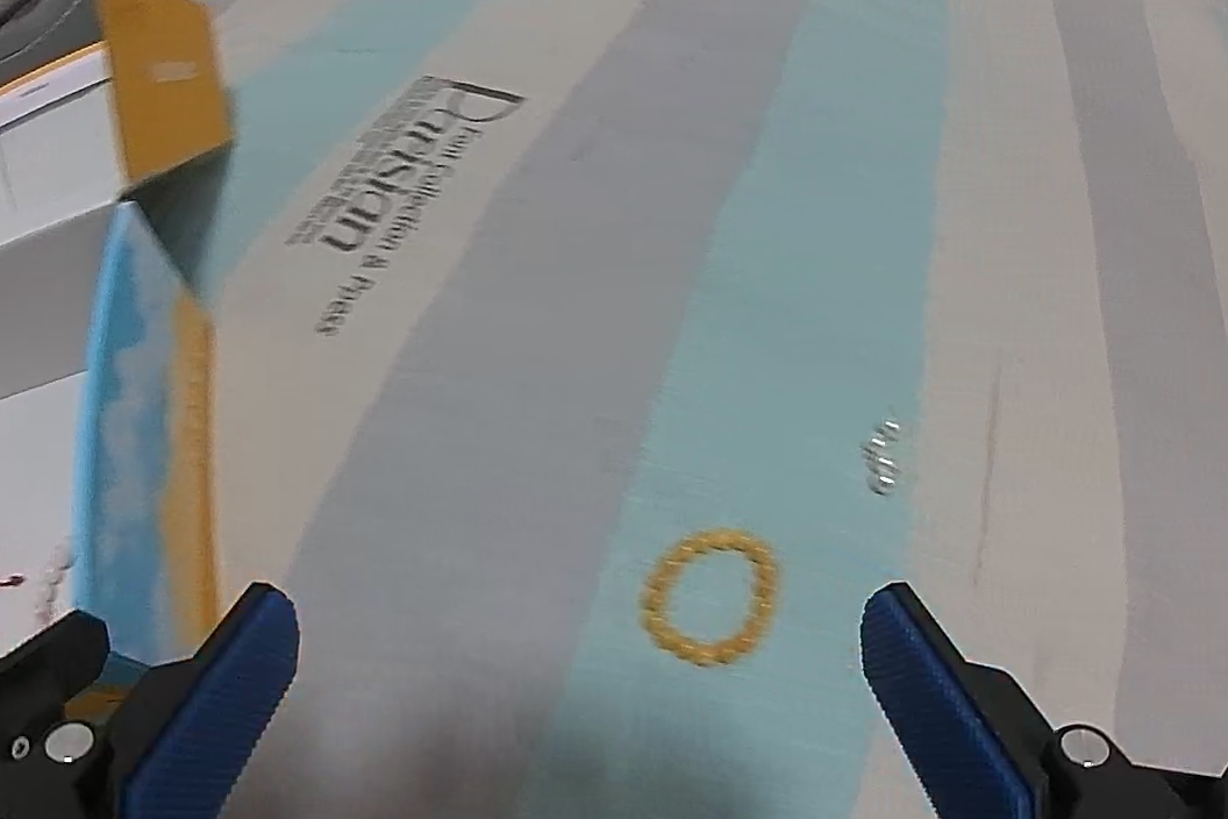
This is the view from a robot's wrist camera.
the gold charm @ column 655, row 607–the grey suitcase @ column 28, row 14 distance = 0.910 m.
the gold charm @ column 655, row 607 width across = 0.061 m.
viewer distance to the gold charm @ column 655, row 607 = 0.323 m.
